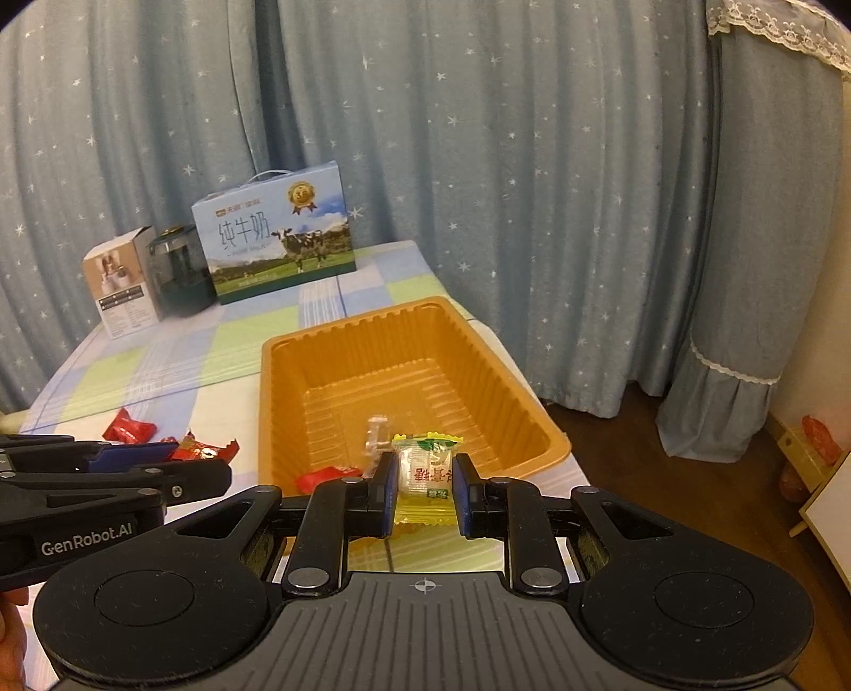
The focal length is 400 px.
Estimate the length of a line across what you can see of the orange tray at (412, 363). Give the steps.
Real span ≈ 22.5 cm
Edge pixels: (260, 403), (521, 384)
Span in the image = √((521 - 260)² + (403 - 384)²) = 262 px
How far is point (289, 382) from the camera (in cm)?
41.6
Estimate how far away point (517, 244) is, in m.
1.038
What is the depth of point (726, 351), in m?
0.921
